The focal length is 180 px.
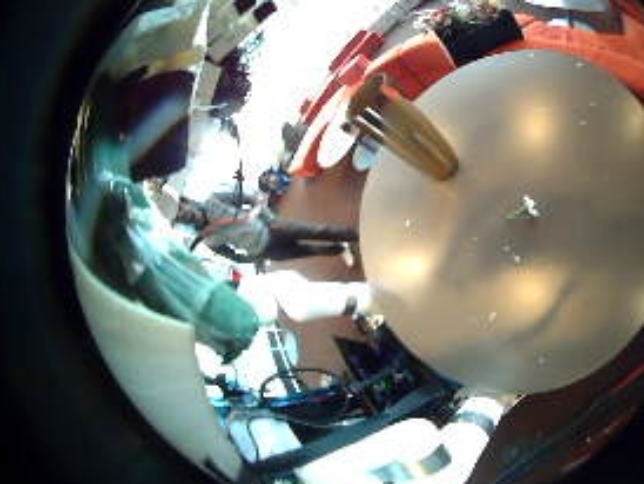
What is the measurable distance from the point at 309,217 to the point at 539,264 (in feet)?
10.01

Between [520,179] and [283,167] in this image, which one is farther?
[283,167]

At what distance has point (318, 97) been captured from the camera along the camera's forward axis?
3.12 metres

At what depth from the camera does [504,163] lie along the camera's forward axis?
0.661 feet

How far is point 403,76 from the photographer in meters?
0.96

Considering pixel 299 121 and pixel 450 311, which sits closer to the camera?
pixel 450 311

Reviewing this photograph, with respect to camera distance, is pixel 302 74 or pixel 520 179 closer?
pixel 520 179

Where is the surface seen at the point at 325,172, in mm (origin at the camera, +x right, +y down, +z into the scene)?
(17, -1168, 2913)

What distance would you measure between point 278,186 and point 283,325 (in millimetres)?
3233

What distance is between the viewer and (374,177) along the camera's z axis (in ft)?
1.89

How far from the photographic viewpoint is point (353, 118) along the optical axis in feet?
0.81

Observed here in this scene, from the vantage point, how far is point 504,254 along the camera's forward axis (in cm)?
21.0

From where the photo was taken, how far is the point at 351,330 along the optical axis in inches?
70.64

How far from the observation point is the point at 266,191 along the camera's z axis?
5.05m

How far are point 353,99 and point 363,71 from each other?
7.702 ft

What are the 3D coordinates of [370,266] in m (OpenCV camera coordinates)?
(0.144, 0.080, 0.539)

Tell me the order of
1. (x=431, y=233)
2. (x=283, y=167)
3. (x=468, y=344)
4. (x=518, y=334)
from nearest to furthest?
(x=518, y=334)
(x=468, y=344)
(x=431, y=233)
(x=283, y=167)

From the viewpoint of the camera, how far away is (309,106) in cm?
359.1

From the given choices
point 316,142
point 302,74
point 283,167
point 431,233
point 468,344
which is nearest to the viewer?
point 468,344

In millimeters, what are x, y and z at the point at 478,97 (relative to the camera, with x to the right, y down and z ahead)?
(384, -375, 231)

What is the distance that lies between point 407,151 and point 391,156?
0.27 metres

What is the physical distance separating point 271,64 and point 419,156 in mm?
4799

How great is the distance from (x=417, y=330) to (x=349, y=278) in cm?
151.5
